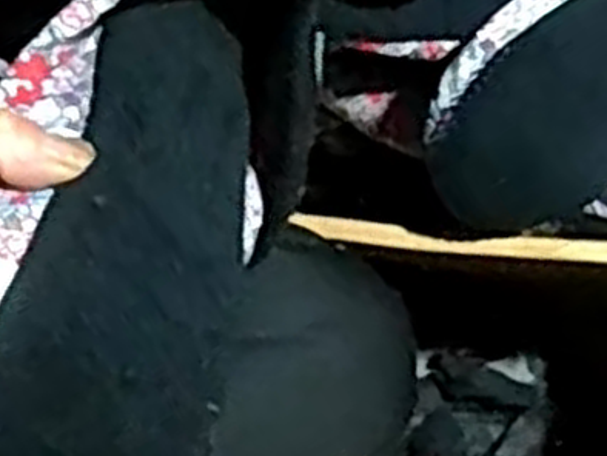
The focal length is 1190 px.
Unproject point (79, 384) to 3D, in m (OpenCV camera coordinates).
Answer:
(-0.064, 0.044, 0.342)

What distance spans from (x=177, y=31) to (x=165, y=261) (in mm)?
81

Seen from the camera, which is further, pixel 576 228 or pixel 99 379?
pixel 576 228

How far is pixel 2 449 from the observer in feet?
1.076

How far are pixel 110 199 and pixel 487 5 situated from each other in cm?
26.8

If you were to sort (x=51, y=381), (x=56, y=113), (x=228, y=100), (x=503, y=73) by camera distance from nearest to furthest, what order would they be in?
(x=51, y=381), (x=56, y=113), (x=228, y=100), (x=503, y=73)

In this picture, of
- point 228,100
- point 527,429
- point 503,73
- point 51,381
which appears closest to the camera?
point 51,381

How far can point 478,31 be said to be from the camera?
552mm

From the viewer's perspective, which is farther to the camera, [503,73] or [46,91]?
[503,73]

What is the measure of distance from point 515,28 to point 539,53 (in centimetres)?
1.6

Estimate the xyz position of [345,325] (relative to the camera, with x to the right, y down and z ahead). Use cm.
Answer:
(1.9, 4.3, 51.8)

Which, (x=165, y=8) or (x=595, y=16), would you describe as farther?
(x=595, y=16)

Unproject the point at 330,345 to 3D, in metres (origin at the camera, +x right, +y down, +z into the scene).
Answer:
(0.011, 0.049, 0.500)

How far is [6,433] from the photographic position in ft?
1.077

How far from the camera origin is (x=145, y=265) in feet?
1.203

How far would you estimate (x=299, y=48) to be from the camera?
402 millimetres

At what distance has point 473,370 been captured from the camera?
2.524 ft

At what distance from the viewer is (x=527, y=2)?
554mm

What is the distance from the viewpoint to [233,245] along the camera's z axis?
0.408 meters

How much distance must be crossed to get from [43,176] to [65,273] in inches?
1.20

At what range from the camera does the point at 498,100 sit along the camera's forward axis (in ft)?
1.804

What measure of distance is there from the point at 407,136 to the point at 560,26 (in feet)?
0.355

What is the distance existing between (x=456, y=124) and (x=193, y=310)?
0.217m
